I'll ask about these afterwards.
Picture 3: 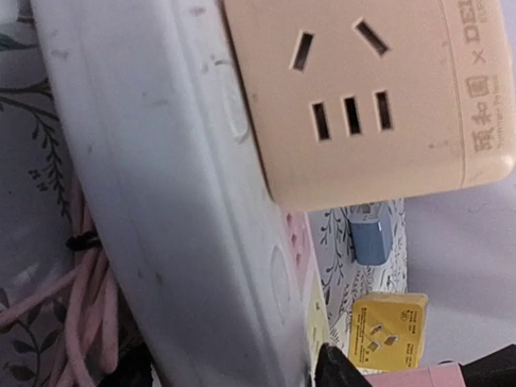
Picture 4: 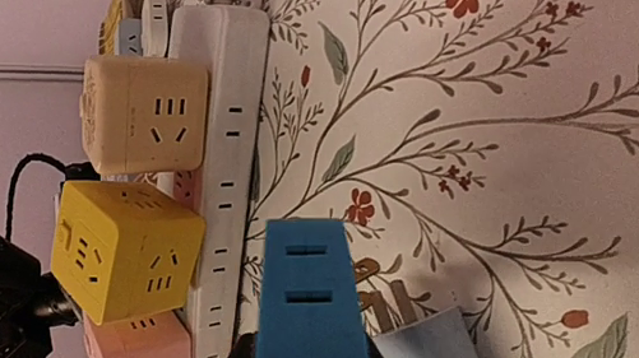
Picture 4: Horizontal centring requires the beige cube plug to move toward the right.
